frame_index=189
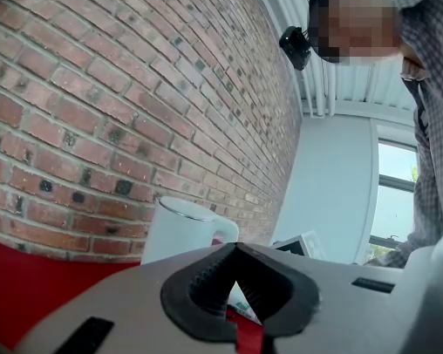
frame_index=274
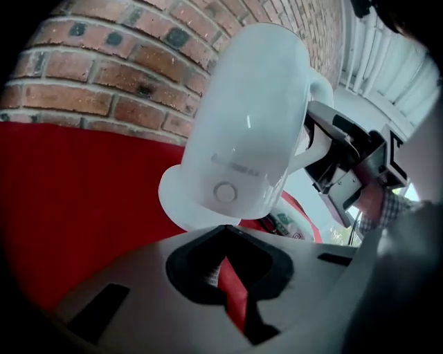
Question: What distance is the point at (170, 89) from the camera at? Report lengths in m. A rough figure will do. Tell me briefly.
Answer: 0.18 meters from the camera.

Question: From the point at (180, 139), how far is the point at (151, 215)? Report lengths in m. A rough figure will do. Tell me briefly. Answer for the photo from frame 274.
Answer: Roughly 0.24 meters in a straight line.

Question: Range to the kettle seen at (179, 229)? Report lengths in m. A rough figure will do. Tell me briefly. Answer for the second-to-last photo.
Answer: Approximately 0.22 meters.

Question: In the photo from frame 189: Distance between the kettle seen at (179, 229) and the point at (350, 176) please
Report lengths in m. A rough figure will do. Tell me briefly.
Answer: The distance is about 1.91 meters.

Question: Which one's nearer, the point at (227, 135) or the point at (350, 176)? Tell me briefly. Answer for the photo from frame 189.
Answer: The point at (227, 135) is closer to the camera.

